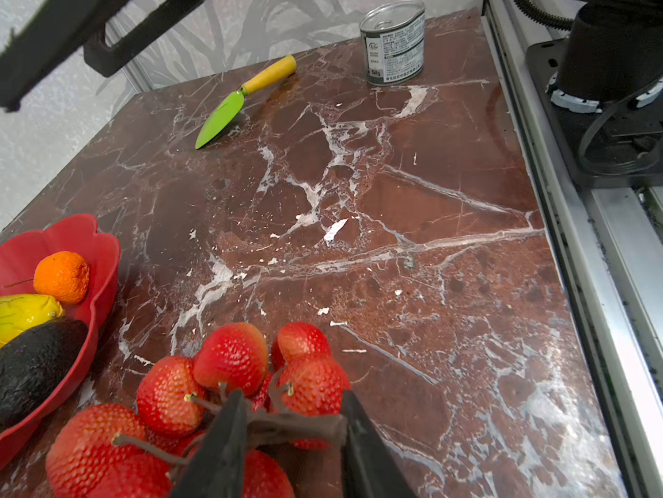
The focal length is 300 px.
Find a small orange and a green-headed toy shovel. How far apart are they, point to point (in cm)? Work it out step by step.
Small orange: pixel (60, 278), depth: about 28.4 cm
Green-headed toy shovel: pixel (284, 67), depth: about 47.5 cm
Difference in the image plane: about 35.6 cm
Depth difference = 47.5 - 28.4 = 19.1 cm
Straight-line distance = sqrt(difference in the image plane^2 + depth difference^2) = sqrt(35.6^2 + 19.1^2) = 40.4 cm
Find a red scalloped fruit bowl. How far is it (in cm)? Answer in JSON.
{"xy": [28, 247], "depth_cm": 33.5}
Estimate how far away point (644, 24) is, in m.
0.202
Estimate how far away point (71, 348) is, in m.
0.229
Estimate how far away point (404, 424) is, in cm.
16.7
